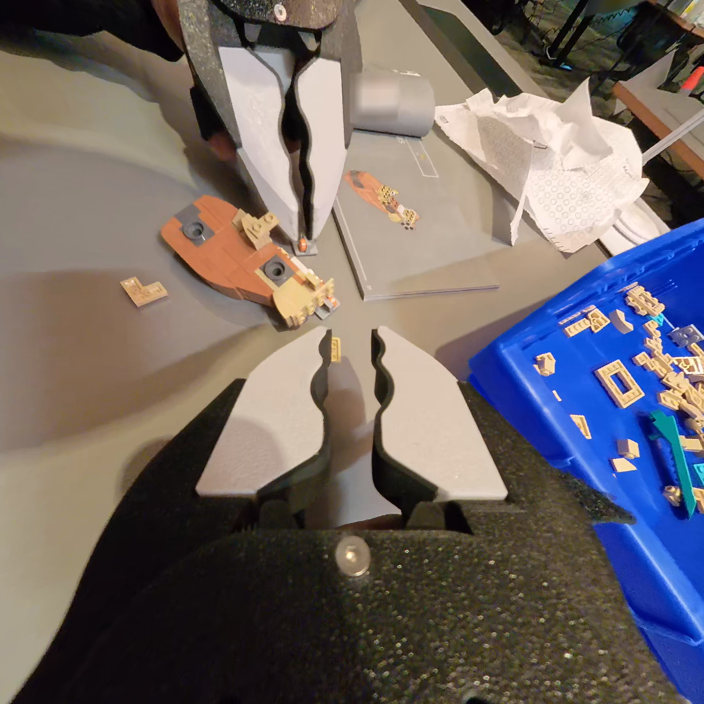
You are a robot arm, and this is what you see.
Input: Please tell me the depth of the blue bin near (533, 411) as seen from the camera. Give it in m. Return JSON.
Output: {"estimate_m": 0.145}
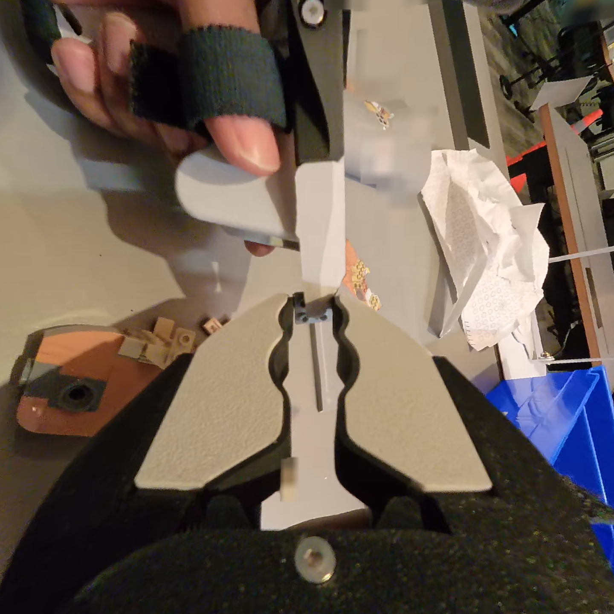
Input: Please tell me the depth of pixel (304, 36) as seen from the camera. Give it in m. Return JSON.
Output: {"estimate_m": 0.097}
